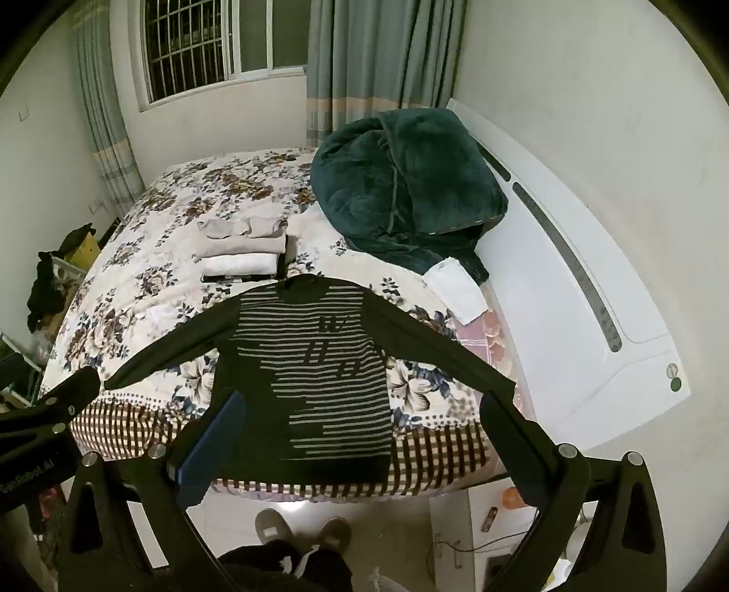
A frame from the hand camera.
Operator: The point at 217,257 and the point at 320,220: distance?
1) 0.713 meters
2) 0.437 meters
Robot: 2
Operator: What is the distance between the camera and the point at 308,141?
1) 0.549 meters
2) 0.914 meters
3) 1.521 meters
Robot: 3
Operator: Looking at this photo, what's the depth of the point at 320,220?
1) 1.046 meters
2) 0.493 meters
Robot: 1
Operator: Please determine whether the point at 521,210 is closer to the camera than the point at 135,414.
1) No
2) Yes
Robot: 1
